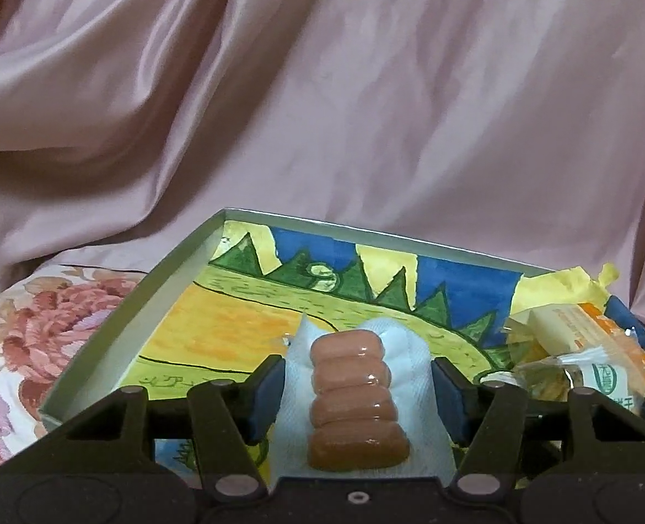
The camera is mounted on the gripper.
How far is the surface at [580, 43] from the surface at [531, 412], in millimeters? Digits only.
399
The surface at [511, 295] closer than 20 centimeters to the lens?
no
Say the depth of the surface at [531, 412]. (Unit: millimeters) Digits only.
85
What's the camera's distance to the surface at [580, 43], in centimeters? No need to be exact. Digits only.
31
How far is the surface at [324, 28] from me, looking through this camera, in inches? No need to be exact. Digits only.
16
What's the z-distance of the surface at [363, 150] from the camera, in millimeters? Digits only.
419
